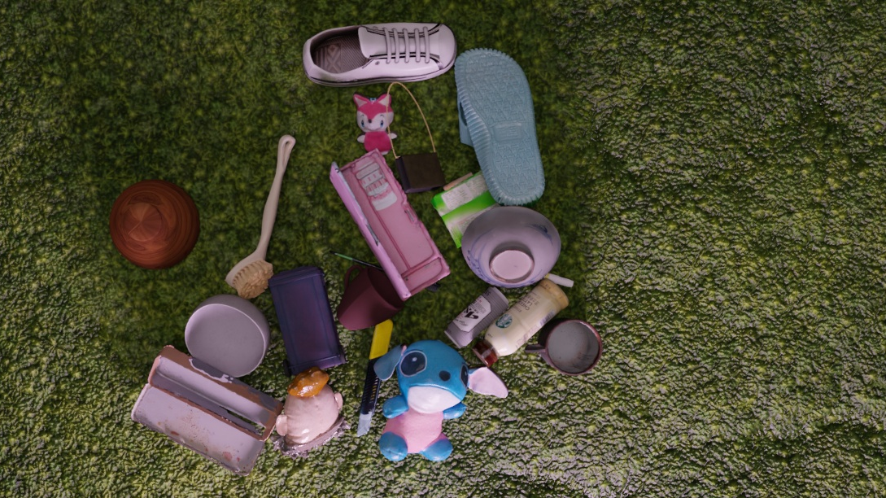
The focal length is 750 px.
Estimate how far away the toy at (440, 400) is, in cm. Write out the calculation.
Edge pixels: (378, 378), (499, 378)
Actual size across the line of sight ≈ 18.9 cm
Size in pixels = 499 - 378 = 121 px
Distance = focal length * actual size / size in pixels = 750 * 18.9 / 121 = 117.1 cm
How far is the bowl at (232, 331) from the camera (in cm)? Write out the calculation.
Edge pixels: (191, 314), (265, 352)
Actual size across the line of sight ≈ 13.2 cm
Size in pixels = sqrt((265 - 191)^2 + (352 - 314)^2) = 83 px
Distance = focal length * actual size / size in pixels = 750 * 13.2 / 83 = 119.3 cm
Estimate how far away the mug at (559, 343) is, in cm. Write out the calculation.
Edge pixels: (524, 348), (602, 348)
Actual size across the line of sight ≈ 12.1 cm
Size in pixels = 602 - 524 = 78 px
Distance = focal length * actual size / size in pixels = 750 * 12.1 / 78 = 116.3 cm
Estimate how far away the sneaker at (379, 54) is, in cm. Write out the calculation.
Edge pixels: (302, 59), (456, 48)
Actual size across the line of sight ≈ 23.8 cm
Size in pixels = sqrt((456 - 302)^2 + (59 - 48)^2) = 154 px
Distance = focal length * actual size / size in pixels = 750 * 23.8 / 154 = 115.9 cm
